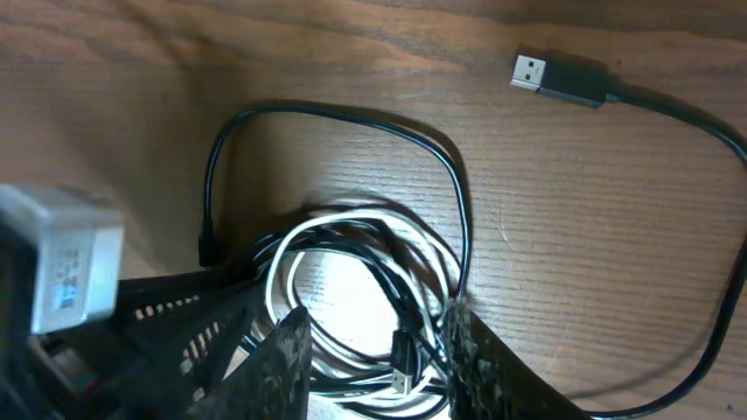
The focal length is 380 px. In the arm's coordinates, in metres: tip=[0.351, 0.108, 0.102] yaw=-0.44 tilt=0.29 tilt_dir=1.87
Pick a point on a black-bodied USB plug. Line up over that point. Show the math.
Black-bodied USB plug: at (531, 70)
Where the gripper would land: (412, 230)
Error right in the picture ≈ 0.052 m
Error up in the picture ≈ 0.078 m
Picture right, in the arm's axes = (cos(yaw), sin(yaw)) = (cos(-0.44), sin(-0.44)) = (0.905, -0.426)
Picture up, in the arm's axes = (-sin(yaw), cos(yaw)) = (0.426, 0.905)
Move = error right · picture right + error up · picture up = 0.052 · (0.905, -0.426) + 0.078 · (0.426, 0.905) = (0.080, 0.048) m
Target = tip + move = (0.351, 0.108) + (0.080, 0.048) = (0.431, 0.156) m
Length of the move = √(0.080² + 0.048²) = 0.093 m
Lined up before moving (within 0.02 m)? 0.093 ≥ 0.02, so no
